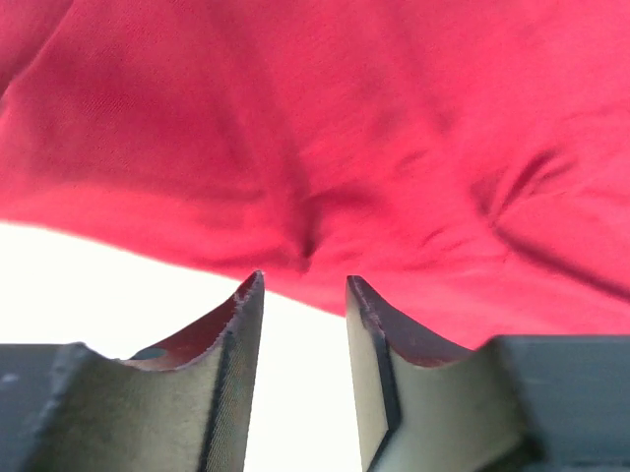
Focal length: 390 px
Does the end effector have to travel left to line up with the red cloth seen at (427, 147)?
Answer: nope
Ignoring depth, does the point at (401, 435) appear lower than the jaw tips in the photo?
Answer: yep
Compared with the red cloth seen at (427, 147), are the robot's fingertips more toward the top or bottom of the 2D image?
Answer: bottom
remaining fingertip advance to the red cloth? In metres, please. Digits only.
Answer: 0.063
